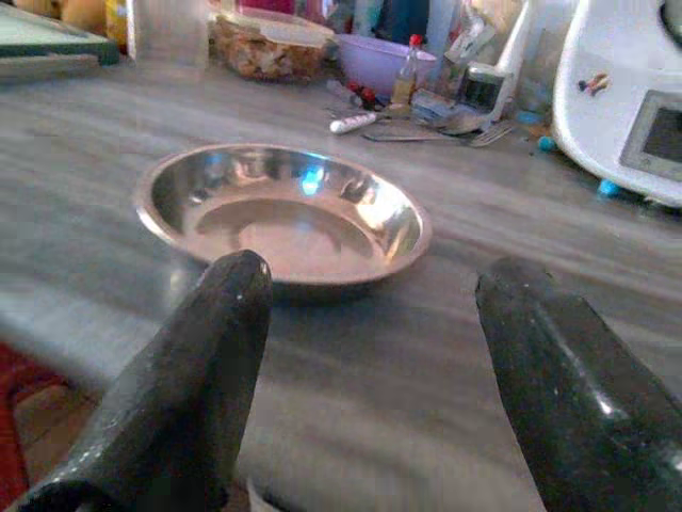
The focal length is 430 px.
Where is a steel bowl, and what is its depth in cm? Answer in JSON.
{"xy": [283, 218], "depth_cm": 23.9}
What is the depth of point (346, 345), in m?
0.166
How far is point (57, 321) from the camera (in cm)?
14.9
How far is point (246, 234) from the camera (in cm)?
21.9
